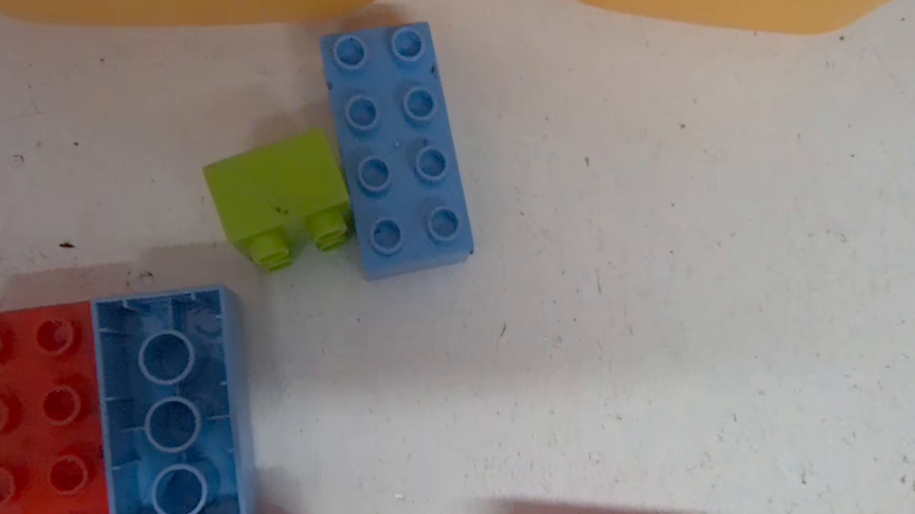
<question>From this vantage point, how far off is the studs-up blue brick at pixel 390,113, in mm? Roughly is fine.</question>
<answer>200 millimetres</answer>
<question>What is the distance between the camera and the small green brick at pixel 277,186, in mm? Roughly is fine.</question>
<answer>181 millimetres</answer>
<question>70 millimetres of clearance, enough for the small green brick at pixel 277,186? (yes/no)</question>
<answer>yes</answer>
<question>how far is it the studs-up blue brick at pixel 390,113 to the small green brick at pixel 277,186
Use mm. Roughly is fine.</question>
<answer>39 millimetres</answer>
